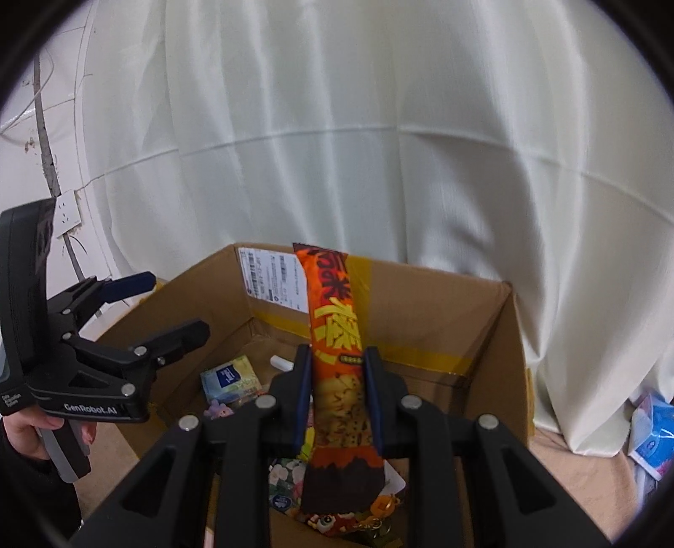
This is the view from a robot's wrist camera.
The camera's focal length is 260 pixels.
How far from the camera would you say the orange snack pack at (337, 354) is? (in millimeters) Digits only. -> 108
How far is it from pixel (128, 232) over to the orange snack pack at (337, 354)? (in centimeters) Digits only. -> 41.3
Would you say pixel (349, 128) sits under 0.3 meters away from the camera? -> yes
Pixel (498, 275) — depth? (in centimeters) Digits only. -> 19.3
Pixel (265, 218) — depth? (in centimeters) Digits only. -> 27.7
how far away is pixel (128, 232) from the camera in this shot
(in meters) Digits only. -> 0.310
